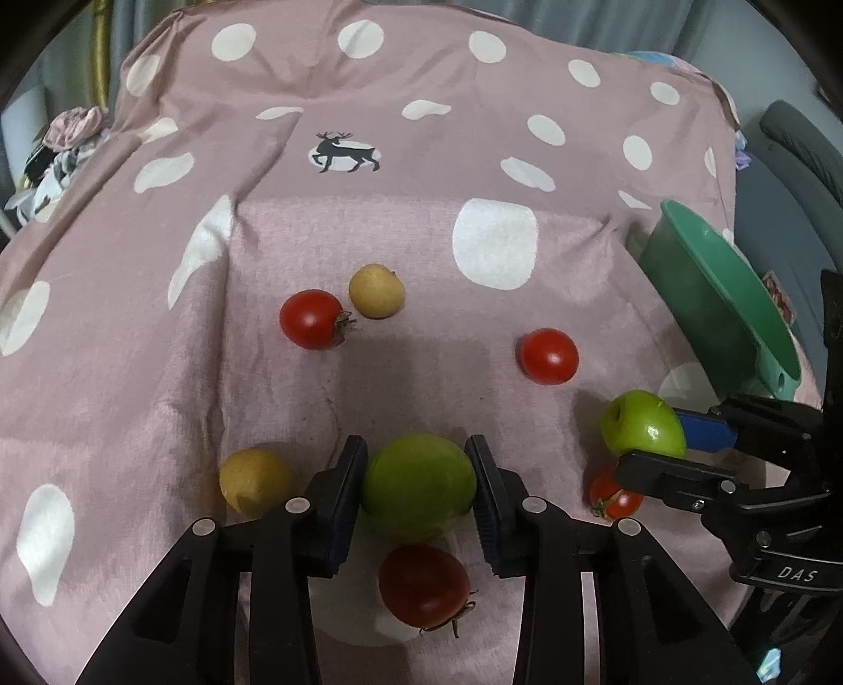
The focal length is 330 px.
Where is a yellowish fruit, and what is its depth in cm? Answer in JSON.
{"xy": [375, 291], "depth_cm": 14.9}
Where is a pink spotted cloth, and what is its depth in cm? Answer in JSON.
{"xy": [147, 360], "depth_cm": 12.2}
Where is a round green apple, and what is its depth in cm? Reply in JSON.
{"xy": [420, 483], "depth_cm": 8.7}
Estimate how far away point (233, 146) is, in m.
0.237
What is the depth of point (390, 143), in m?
0.280
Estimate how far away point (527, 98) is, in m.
0.377
